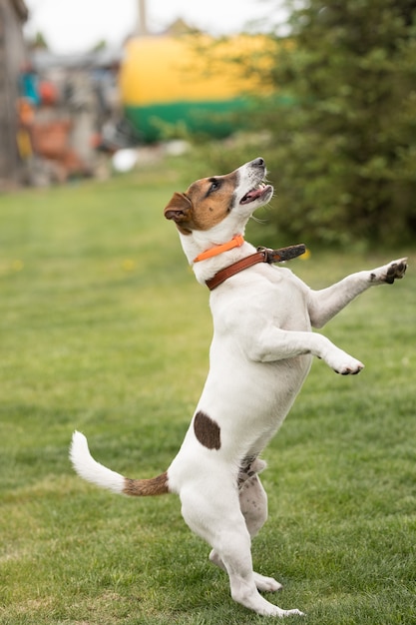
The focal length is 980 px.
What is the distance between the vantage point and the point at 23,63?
1022 inches

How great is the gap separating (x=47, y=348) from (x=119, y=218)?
347 inches

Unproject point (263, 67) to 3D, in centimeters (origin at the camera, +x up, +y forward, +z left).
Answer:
(289, 1158, -66)

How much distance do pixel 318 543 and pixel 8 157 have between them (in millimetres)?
20839

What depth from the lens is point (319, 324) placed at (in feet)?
13.3

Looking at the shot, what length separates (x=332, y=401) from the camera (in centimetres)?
625

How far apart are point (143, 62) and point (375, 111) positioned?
54.7 feet

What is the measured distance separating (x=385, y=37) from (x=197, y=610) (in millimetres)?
8353

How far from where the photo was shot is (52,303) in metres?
10.4

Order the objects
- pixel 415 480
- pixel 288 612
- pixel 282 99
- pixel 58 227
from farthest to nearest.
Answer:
pixel 58 227
pixel 282 99
pixel 415 480
pixel 288 612

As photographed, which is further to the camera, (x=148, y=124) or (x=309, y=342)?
(x=148, y=124)

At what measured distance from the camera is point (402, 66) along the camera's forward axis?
10.0 metres

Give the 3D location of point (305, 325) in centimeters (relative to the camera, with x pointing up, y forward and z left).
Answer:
(-5, 388, -39)

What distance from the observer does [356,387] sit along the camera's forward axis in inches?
257

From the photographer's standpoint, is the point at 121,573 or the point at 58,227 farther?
the point at 58,227

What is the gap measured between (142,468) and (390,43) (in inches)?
275

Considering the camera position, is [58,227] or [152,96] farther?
[152,96]

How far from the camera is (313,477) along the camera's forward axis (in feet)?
16.6

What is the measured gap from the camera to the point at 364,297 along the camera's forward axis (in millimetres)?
9422

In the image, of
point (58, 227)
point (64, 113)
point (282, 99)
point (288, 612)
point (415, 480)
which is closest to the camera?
point (288, 612)

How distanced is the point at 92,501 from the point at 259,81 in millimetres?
7621

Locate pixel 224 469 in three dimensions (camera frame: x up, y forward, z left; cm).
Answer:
(-59, 369, -6)

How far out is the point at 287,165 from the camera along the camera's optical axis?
36.8ft
